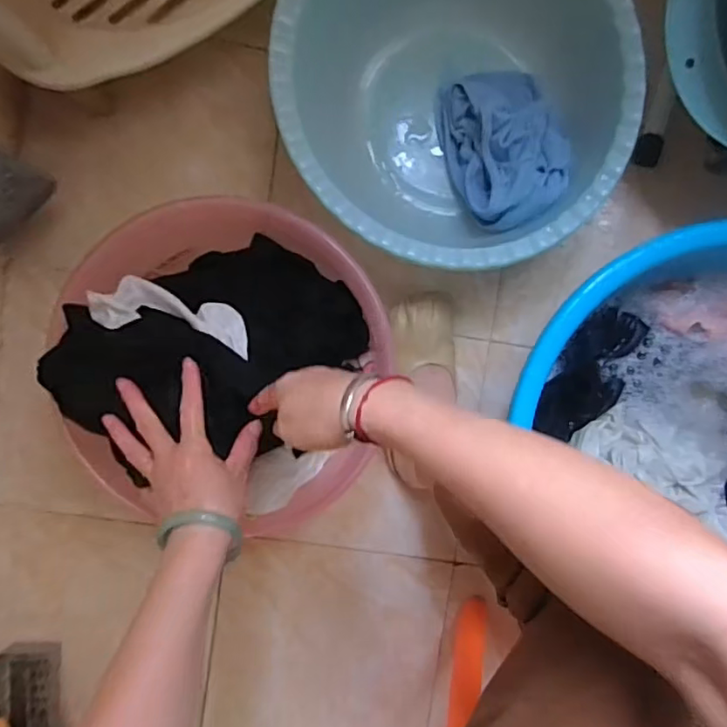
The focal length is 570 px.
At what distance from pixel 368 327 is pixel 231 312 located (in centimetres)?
14.5

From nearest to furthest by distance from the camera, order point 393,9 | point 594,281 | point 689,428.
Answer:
point 594,281
point 689,428
point 393,9

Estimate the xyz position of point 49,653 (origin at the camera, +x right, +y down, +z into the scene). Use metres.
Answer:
(-0.387, 0.373, 0.761)

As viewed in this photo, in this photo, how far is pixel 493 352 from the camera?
2.382 ft

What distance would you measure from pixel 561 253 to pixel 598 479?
0.54 metres

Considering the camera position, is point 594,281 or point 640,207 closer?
point 594,281

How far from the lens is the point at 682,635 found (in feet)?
0.68

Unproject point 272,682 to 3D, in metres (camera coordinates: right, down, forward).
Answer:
(-0.115, 0.433, 0.758)

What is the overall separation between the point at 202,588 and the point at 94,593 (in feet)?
1.36

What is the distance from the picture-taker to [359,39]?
696mm

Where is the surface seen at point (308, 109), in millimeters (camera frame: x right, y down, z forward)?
(-53, -286, 706)

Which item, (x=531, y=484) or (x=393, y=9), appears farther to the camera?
(x=393, y=9)

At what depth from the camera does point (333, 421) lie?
1.166ft

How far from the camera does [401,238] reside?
0.62m

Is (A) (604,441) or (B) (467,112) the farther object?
(B) (467,112)

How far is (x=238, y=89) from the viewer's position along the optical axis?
74.0cm

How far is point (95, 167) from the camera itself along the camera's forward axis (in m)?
0.77

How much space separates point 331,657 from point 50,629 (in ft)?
1.15

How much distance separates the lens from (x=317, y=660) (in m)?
0.75

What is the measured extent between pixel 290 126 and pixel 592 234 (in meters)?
0.39

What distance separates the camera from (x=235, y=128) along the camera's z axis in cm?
75.2

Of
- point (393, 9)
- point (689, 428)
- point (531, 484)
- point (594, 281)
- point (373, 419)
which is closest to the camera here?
point (531, 484)

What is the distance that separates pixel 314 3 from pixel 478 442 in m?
0.57
